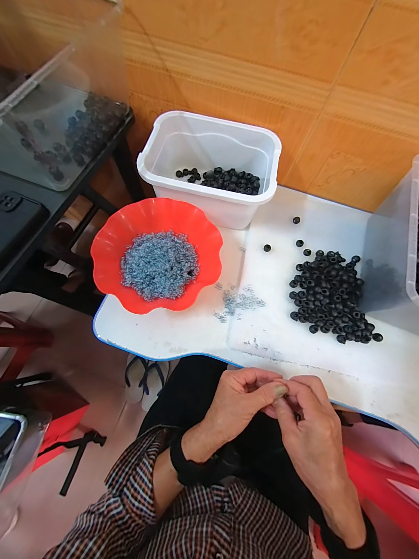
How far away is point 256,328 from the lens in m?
0.389

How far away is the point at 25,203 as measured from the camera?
341 mm

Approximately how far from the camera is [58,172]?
1.226 ft

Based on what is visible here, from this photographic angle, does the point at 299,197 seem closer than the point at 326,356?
No

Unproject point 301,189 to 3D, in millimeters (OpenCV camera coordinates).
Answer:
(231, -226, 514)

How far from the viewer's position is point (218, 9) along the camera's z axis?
0.300m

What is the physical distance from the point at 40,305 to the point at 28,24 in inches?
42.41

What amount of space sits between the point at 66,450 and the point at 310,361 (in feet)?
3.371

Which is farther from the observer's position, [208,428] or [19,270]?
[19,270]

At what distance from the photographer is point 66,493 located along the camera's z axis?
808 mm

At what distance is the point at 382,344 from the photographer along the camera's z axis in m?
0.385

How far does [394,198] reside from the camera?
0.402 meters

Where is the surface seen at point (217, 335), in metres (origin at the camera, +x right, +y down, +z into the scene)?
(0.014, 0.106, 0.388)

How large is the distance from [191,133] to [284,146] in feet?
0.667

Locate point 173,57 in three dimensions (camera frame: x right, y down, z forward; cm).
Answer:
(-6.3, -39.5, 36.5)

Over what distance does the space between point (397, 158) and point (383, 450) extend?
124.9 cm

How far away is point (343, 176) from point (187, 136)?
1.170 ft

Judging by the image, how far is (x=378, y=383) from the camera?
1.229 feet

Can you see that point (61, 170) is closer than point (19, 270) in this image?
No

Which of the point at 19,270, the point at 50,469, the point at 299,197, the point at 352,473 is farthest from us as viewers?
the point at 50,469

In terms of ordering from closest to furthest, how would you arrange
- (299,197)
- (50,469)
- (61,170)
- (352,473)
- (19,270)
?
(19,270), (61,170), (299,197), (352,473), (50,469)

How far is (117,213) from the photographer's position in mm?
397

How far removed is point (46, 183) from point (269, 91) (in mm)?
417
